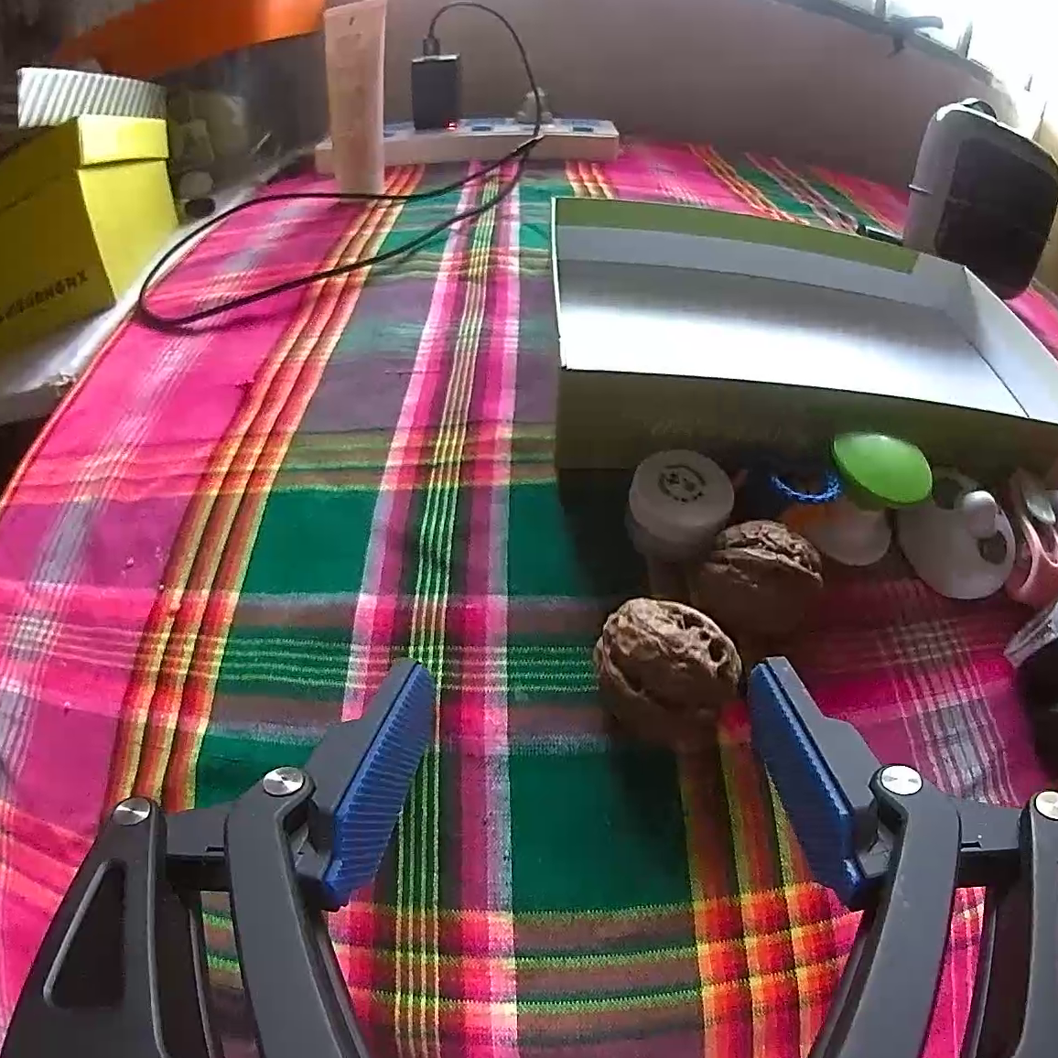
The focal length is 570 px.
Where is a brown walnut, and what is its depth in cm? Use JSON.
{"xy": [669, 665], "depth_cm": 10.5}
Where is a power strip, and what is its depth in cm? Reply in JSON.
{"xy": [476, 136], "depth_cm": 36.9}
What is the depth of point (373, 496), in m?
0.158
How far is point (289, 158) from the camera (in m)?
0.417
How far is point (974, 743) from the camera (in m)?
0.120
